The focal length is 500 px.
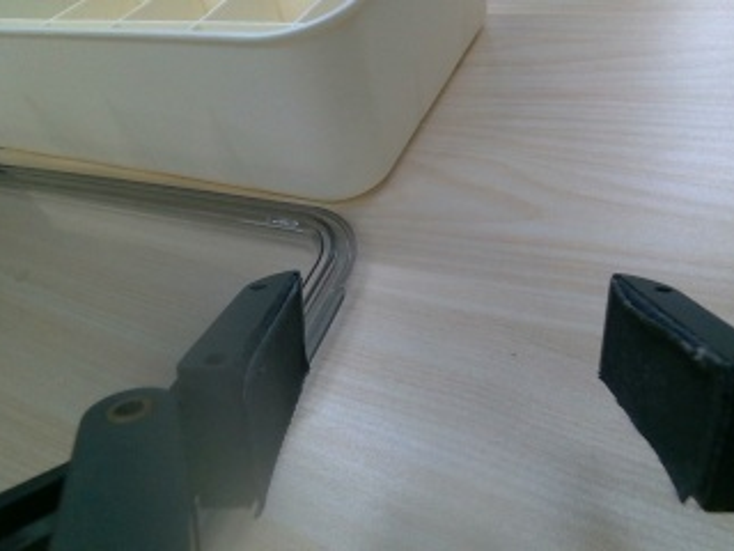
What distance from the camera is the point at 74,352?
0.634 ft

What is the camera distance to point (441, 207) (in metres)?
0.20

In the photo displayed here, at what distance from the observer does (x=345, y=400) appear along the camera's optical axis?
0.15 meters

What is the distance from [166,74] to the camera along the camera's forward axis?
0.611 ft

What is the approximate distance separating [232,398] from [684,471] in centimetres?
7.0

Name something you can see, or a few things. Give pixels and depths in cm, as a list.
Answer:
- box wall (235, 113): 18.9 cm

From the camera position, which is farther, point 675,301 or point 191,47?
point 191,47

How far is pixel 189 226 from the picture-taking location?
0.742ft

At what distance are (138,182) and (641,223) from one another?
229mm

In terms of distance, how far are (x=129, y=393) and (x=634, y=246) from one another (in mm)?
162

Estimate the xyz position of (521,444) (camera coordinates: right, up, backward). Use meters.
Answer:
(0.043, -0.046, -0.134)

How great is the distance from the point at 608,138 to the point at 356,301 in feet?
0.43

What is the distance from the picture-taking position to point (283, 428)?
0.09 metres

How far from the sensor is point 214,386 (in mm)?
68

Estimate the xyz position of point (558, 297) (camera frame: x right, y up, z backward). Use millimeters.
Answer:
(64, -7, -162)

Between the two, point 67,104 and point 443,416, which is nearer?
point 443,416

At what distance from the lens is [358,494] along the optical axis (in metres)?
0.14

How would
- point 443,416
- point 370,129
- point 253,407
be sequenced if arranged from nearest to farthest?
point 253,407
point 443,416
point 370,129
